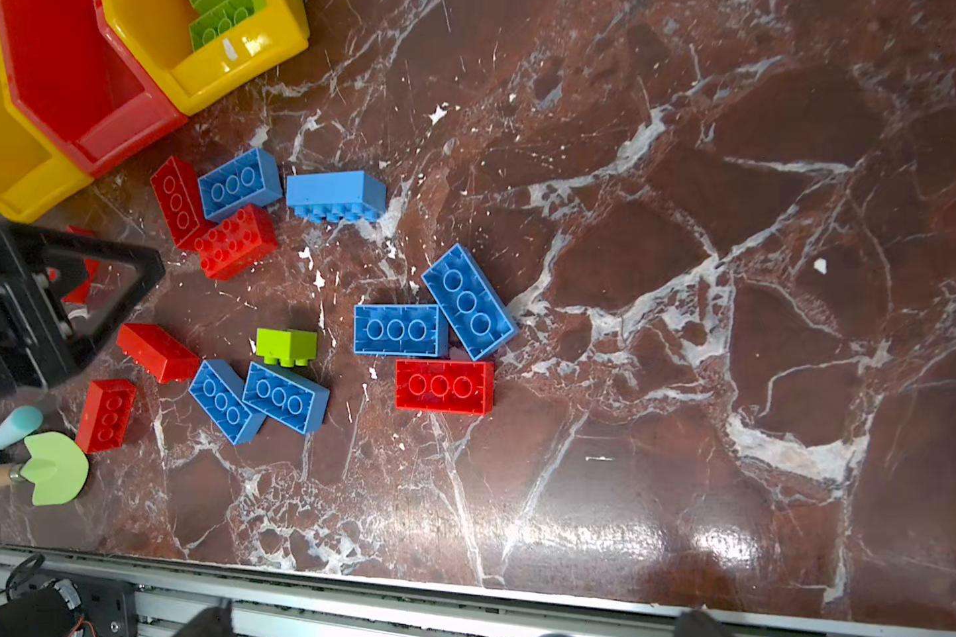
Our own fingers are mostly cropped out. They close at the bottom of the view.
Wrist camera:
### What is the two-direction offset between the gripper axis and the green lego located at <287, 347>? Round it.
left by 11 cm, down by 4 cm

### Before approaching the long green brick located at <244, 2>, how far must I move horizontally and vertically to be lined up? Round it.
left by 15 cm, up by 17 cm

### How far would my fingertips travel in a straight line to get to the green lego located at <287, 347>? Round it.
27 cm

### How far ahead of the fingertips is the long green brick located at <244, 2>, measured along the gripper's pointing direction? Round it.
36 cm

